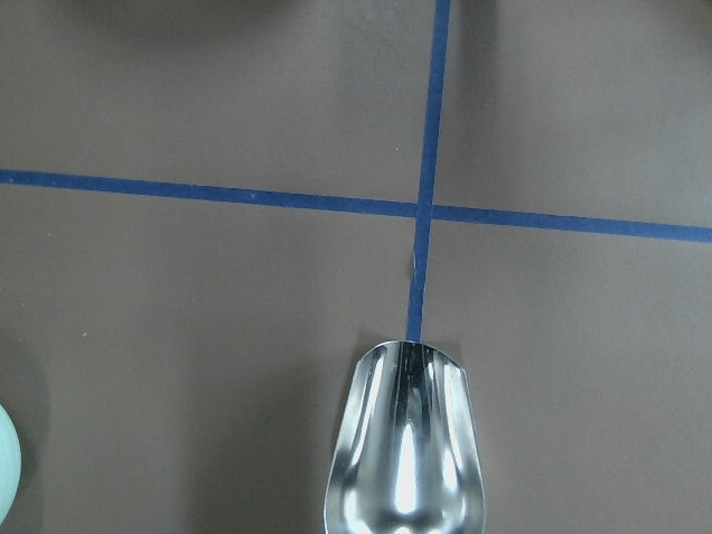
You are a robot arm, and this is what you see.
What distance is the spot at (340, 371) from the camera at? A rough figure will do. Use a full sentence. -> The image puts the spot at (340, 371) at a depth of 14 inches.
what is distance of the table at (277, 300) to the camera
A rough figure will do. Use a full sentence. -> The camera sees the table at (277, 300) at a depth of 14 inches.
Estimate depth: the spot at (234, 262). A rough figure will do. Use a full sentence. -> In camera coordinates, the spot at (234, 262) has a depth of 14 inches.
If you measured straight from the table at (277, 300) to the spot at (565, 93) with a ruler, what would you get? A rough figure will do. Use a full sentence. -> The 3D distance between the table at (277, 300) and the spot at (565, 93) comes to 10 inches.
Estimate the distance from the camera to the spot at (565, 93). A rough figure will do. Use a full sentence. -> The spot at (565, 93) appears at a camera distance of 14 inches.
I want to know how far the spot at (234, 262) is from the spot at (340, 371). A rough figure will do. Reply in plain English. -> Straight-line distance, the spot at (234, 262) to the spot at (340, 371): 4 inches.
